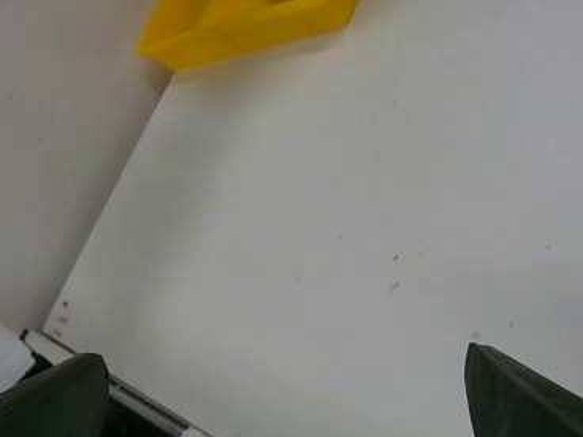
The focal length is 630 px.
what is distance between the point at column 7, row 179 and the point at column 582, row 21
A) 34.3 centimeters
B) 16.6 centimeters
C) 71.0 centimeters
C)
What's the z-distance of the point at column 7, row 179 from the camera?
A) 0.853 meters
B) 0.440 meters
A)
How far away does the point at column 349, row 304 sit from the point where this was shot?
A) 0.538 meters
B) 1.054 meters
A)
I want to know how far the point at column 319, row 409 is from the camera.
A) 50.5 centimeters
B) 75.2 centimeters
A)
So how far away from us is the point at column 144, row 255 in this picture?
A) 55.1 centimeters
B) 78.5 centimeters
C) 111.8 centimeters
B)
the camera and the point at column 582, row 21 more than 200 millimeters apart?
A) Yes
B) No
A)
